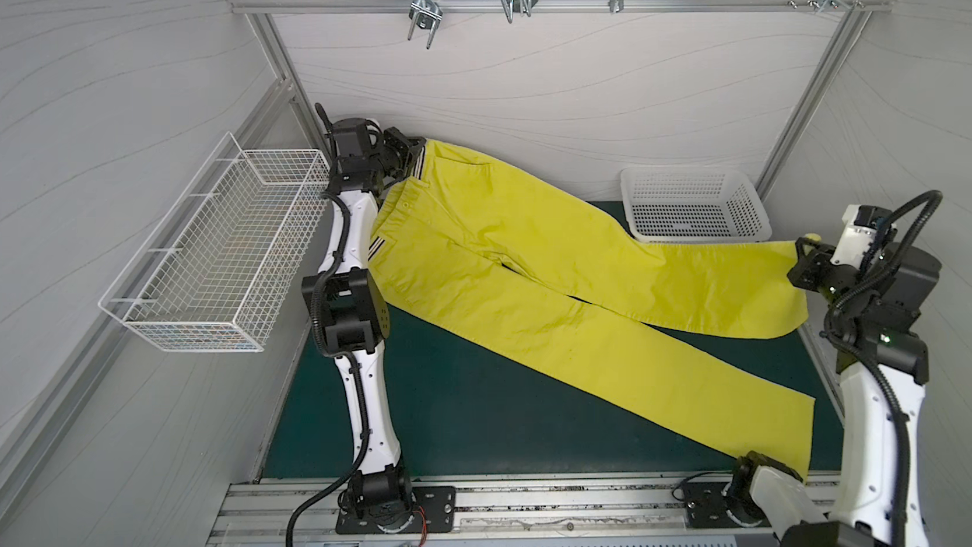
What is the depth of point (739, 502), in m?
0.702
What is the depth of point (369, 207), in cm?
72.3
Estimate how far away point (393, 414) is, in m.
0.695
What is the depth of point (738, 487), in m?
0.693
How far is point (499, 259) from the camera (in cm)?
108.0
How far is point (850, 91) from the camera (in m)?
0.906
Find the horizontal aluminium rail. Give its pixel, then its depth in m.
(237, 0), 0.787 m
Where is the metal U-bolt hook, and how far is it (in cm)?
(426, 13), 80.2 cm
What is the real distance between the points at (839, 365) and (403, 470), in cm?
64.1
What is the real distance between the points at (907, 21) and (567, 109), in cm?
66.2
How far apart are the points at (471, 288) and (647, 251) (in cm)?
44.3
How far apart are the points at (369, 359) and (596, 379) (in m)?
0.476
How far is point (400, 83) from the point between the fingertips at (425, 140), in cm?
15.7
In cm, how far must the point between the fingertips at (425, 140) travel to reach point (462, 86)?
15.8
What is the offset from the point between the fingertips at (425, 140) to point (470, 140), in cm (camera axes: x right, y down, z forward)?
7.6, -3.9, 15.4
